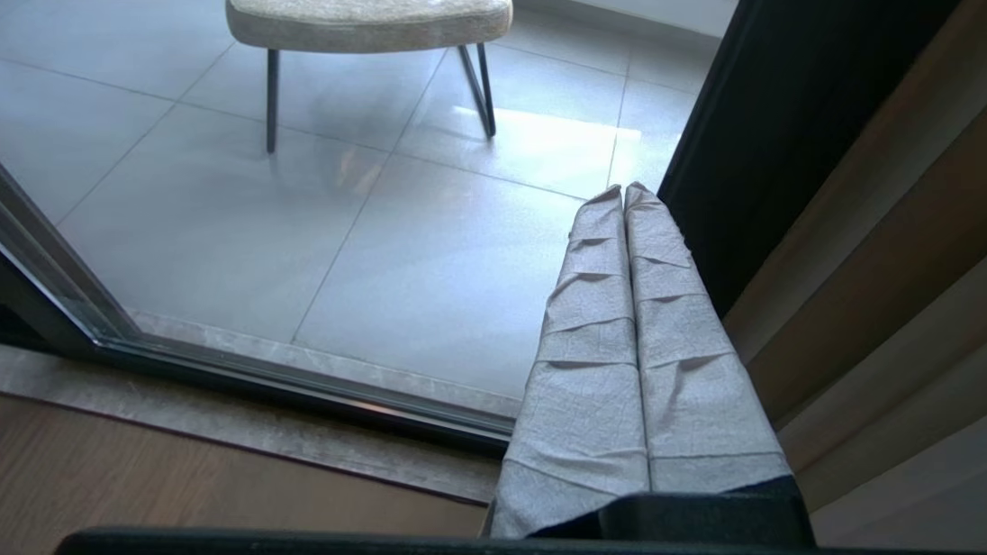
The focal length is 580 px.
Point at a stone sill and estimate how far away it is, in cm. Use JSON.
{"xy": [221, 430], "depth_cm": 110.1}
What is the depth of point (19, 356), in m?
1.066
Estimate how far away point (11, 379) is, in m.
1.059
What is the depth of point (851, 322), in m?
0.515
